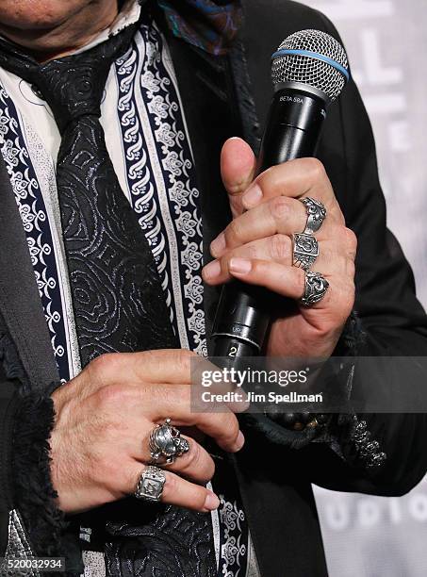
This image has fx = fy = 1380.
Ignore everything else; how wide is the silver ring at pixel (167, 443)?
0.024 m
